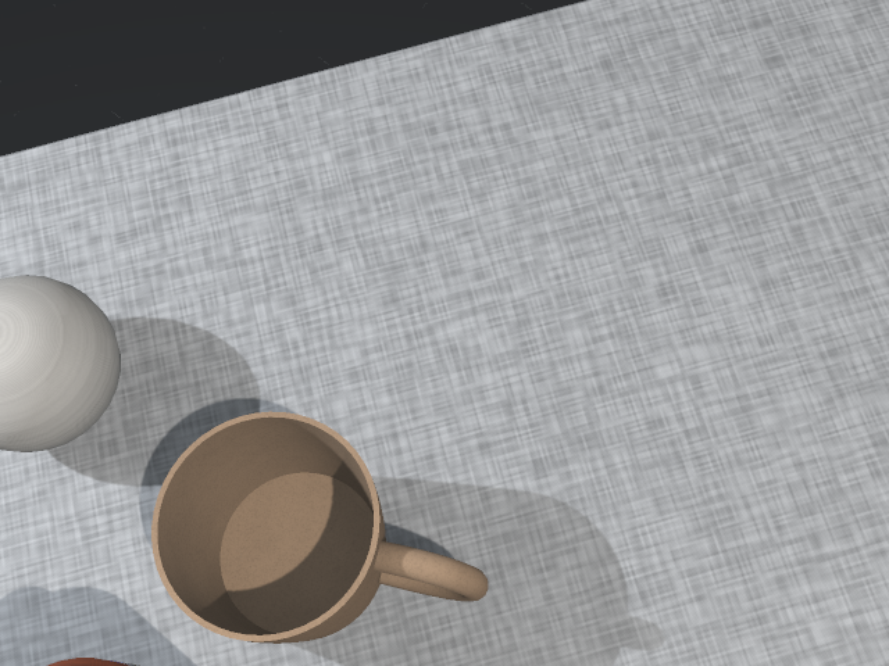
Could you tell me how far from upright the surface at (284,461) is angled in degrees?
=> 5
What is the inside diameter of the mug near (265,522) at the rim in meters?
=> 0.069
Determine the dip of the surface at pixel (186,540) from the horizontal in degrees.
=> 86
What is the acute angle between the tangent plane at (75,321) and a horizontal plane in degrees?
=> 52
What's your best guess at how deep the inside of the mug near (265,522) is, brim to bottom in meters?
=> 0.062
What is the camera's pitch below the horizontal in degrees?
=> 70
